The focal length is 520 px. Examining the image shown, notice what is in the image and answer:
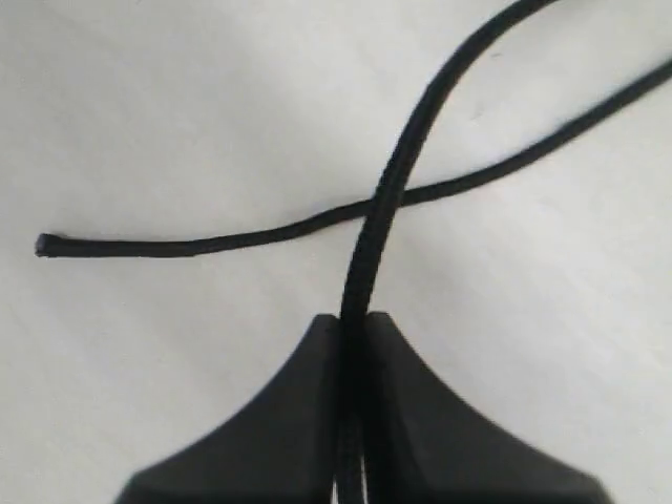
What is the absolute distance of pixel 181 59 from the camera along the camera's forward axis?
21.9 cm

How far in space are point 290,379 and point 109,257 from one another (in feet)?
0.564

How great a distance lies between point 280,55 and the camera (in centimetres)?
21.4

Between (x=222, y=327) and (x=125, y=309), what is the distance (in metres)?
0.044

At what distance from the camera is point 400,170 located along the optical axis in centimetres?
12.0

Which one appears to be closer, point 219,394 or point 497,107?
point 497,107

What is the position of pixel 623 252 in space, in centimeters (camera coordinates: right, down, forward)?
(11.4, 0.9, 20.7)

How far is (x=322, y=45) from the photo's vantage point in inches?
8.32

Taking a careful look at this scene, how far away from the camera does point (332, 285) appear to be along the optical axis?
0.723 feet

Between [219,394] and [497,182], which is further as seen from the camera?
[219,394]

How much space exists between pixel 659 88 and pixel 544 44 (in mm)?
47

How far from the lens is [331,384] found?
0.084 meters

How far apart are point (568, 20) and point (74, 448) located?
0.277m

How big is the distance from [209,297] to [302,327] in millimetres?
43

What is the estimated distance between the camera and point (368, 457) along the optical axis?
10.2 centimetres

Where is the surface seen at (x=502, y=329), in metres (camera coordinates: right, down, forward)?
(0.069, 0.041, 0.215)

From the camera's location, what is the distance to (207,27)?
0.710ft

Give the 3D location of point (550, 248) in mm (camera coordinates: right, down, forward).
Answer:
(87, 7, 210)

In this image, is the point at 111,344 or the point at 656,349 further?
the point at 111,344

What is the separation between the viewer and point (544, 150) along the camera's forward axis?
0.670 feet

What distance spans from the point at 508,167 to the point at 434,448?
0.162m
